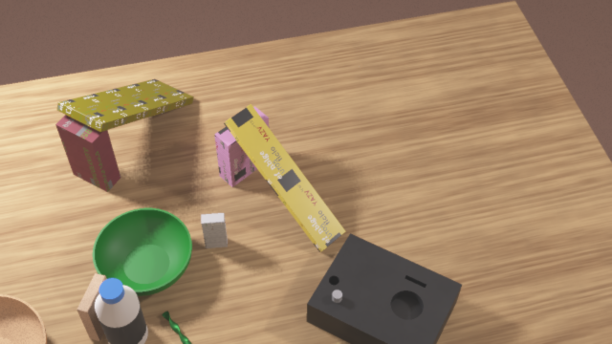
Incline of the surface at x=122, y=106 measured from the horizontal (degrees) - 33°
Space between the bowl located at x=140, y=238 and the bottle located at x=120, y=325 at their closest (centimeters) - 1.4 cm
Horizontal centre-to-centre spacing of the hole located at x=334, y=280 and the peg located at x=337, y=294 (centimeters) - 2.8 cm
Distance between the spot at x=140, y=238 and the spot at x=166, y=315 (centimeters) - 13.7 cm
